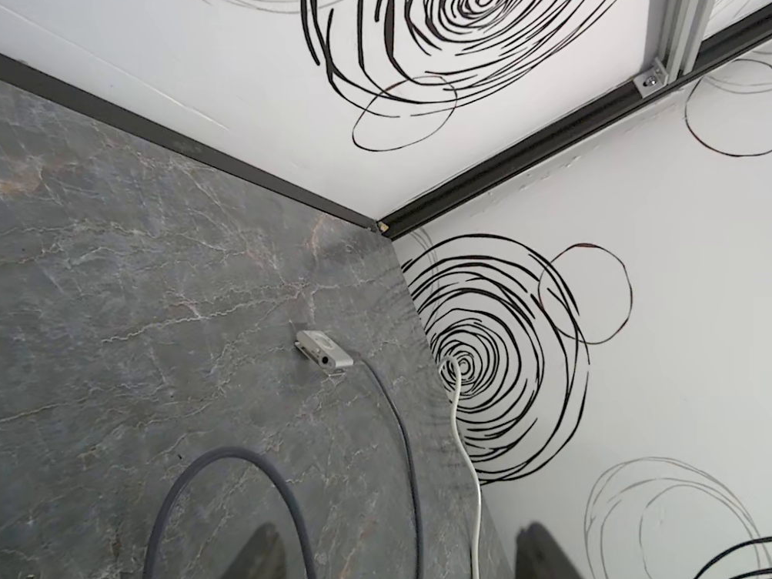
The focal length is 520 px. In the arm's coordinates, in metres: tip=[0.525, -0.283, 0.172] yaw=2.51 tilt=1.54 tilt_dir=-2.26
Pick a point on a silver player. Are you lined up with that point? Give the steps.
Silver player: pixel (325, 349)
Going straight down, the gripper lands: below the picture
Error right in the picture ≈ 0.114 m
Error up in the picture ≈ 0.243 m
Picture right, in the arm's axes = (cos(yaw), sin(yaw)) = (cos(2.51), sin(2.51)) = (-0.807, 0.590)
Picture up, in the arm's axes = (-sin(yaw), cos(yaw)) = (-0.590, -0.807)
Move = error right × picture right + error up × picture up = 0.114 × (-0.807, 0.590) + 0.243 × (-0.590, -0.807) = (-0.235, -0.129) m
Target = tip + move = (0.525, -0.283) + (-0.235, -0.129) = (0.290, -0.412) m
Distance to move = √((-0.235)² + (-0.129)²) = 0.268 m
Lined up (within 0.02 m)? 0.268 ≥ 0.02, so no
